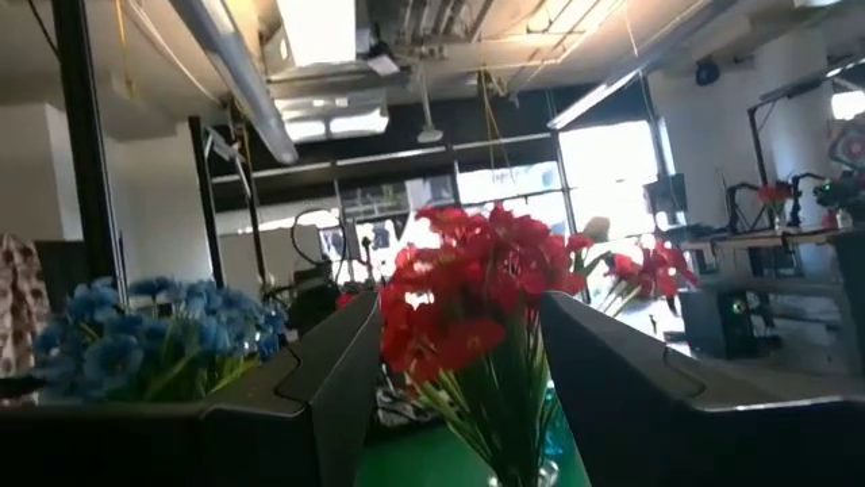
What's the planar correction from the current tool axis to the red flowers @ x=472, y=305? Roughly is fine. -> Go 0.01m to the right and 0.07m down.
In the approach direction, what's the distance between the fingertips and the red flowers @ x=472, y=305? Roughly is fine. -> 0.13m or so.
